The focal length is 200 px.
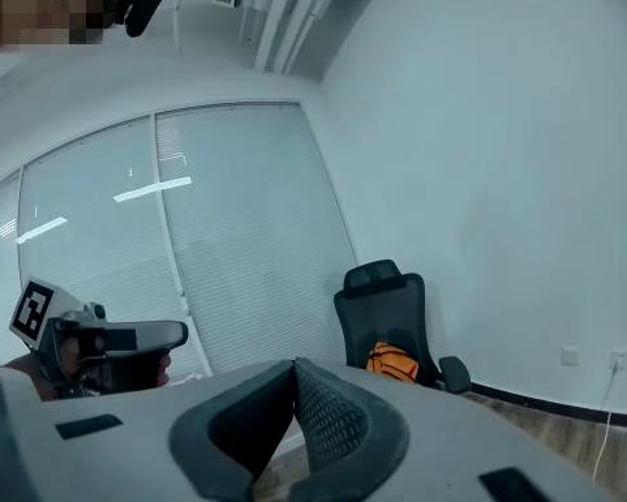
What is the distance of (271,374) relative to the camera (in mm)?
86

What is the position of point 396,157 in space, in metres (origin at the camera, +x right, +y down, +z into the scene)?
(0.494, -0.554, 1.069)

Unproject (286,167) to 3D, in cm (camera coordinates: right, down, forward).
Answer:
(-17.8, -56.1, 126.1)

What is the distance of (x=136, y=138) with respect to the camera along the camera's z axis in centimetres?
88.2

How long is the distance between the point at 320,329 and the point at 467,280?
854 millimetres

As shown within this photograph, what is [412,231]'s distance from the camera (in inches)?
41.88

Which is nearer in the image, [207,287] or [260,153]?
[207,287]

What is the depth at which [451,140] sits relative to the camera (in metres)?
0.768

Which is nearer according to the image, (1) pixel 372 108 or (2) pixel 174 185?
(2) pixel 174 185

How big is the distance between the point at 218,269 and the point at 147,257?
39.1 cm

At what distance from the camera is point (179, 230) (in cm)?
93.0

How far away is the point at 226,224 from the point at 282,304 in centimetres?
55.8

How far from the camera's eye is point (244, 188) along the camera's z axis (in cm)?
112.0

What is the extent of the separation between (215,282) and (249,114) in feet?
3.917

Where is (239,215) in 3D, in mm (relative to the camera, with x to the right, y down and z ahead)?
(-426, -207, 1081)

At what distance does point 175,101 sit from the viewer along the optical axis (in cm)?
101.8

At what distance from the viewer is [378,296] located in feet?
3.519

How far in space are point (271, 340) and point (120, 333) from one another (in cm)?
101.0

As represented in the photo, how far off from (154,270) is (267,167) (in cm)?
91.2

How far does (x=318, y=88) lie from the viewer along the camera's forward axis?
151.8 centimetres
